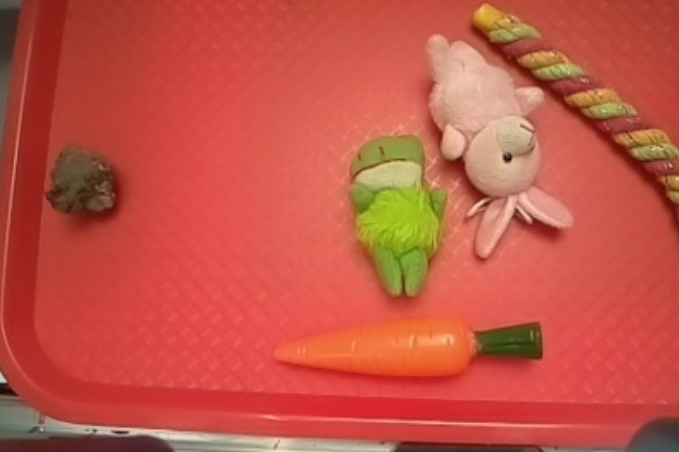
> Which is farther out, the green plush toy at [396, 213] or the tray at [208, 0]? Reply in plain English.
Ranking the green plush toy at [396, 213] and the tray at [208, 0] by depth, the farther comes out as the tray.
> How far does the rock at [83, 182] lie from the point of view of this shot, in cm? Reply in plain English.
From the viewpoint of this photo, the rock at [83, 182] is 28.3 centimetres away.
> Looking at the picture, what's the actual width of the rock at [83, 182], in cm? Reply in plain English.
The breadth of the rock at [83, 182] is about 3.3 centimetres.
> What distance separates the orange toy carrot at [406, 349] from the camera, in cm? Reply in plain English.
The distance between the camera and the orange toy carrot at [406, 349] comes out to 26.6 centimetres.
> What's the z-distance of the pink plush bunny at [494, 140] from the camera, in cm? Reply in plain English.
The distance between the camera and the pink plush bunny at [494, 140] comes out to 26.9 centimetres.
